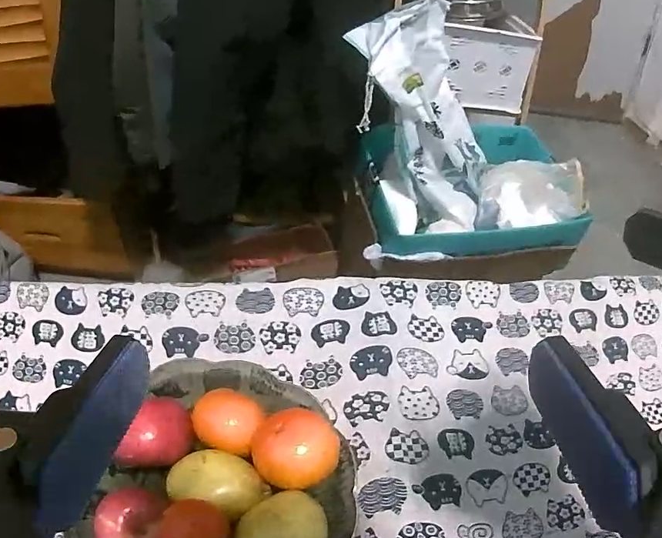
Measured from the camera, the cat-print tablecloth at (463, 378) is 17.9 in away.
Measured from the camera, pixel (516, 5) is 39.2 in away.
Measured from the camera, pixel (298, 452) is 12.9 in away.
Measured from the camera, pixel (499, 521) is 13.8 in away.
Measured from the camera, pixel (45, 339) is 17.4 in away.
